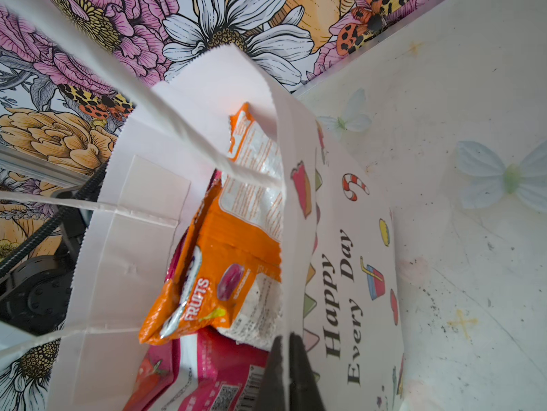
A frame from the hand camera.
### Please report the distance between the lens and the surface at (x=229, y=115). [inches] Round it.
Approx. 6 inches.

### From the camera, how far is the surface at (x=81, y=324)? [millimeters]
Approx. 189 millimeters.

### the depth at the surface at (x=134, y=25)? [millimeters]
Approx. 419 millimeters.

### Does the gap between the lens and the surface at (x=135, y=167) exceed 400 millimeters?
No.

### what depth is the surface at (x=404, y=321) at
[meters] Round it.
Approx. 0.25 meters.

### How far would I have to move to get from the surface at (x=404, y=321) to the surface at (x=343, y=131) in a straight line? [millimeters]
Approx. 284 millimeters.

